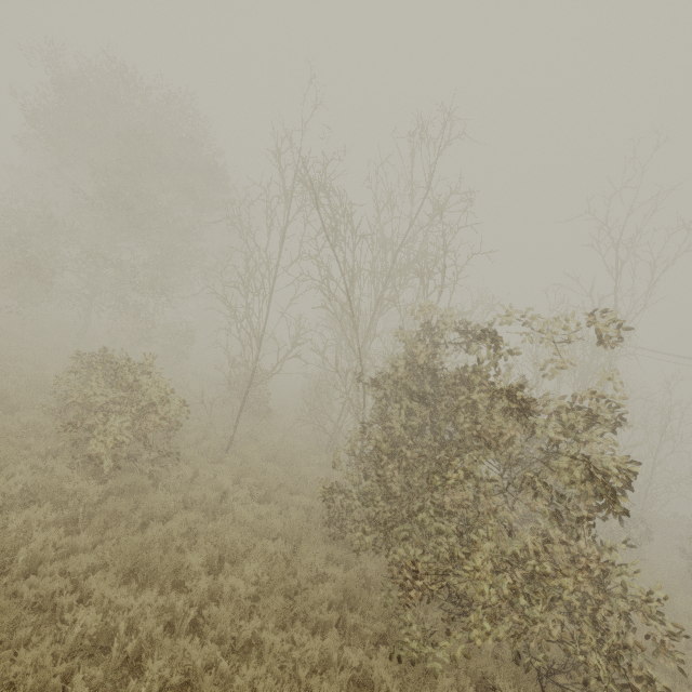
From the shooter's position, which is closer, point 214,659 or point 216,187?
point 214,659

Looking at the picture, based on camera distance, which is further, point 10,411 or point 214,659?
point 10,411

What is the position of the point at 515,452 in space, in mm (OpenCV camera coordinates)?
(3167, 1994, 6477)

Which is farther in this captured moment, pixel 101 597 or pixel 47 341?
pixel 47 341

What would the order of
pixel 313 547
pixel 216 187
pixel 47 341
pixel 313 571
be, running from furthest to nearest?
pixel 216 187
pixel 47 341
pixel 313 547
pixel 313 571

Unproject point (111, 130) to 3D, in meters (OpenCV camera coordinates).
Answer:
(-11.49, -10.59, 16.98)

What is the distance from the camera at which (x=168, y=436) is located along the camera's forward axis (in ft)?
31.9

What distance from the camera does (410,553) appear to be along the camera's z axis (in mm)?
5574

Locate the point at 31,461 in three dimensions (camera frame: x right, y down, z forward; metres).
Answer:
(-6.77, 2.48, 7.46)

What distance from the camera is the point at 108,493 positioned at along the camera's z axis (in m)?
7.65

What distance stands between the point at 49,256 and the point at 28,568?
15.6m

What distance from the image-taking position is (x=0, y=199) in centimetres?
1750

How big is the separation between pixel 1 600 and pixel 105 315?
34896 millimetres

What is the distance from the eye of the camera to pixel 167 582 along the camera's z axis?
18.7ft

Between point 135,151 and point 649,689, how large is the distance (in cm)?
2284

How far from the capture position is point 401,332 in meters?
8.12

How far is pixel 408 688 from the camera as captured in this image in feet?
17.4

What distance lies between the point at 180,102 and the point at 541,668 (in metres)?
27.4

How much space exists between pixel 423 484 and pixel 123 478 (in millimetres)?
6821

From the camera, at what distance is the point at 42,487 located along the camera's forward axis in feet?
22.3

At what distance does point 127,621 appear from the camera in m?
4.76

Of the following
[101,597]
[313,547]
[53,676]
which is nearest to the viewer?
[53,676]

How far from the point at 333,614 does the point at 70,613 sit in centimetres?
403
